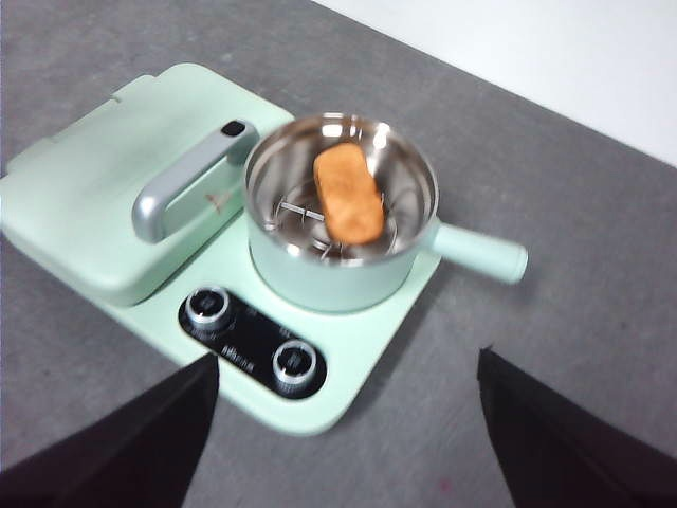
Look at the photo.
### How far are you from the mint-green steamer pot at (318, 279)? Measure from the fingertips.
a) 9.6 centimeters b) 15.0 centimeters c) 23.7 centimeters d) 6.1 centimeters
c)

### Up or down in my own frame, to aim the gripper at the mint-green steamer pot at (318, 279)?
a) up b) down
b)

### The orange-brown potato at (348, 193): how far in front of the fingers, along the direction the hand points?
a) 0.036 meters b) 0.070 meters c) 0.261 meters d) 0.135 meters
c)

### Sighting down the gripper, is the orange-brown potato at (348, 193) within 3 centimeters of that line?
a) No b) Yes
b)

